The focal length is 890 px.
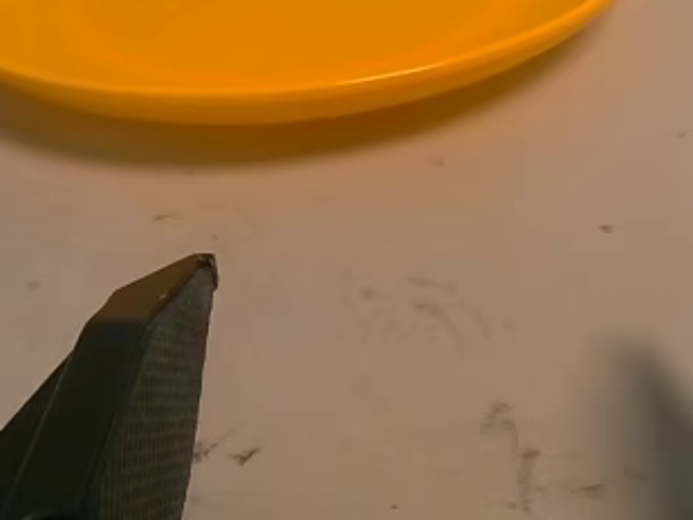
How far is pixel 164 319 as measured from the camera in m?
0.110

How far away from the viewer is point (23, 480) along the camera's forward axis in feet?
0.284

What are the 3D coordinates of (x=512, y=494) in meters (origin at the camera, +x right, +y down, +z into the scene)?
(0.025, 0.034, 0.130)

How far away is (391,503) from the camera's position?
0.427 ft

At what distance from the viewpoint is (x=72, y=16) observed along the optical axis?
0.238 m

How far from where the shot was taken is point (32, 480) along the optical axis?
0.086 m

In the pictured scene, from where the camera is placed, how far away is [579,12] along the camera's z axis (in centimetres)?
19.1

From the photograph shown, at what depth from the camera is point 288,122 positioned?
20.4 centimetres

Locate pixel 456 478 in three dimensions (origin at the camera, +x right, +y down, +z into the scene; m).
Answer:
(0.017, 0.033, 0.132)

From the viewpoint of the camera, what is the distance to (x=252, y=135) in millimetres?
201

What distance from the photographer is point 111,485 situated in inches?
3.53

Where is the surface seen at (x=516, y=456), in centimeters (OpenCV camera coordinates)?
(2.6, 3.0, 13.4)
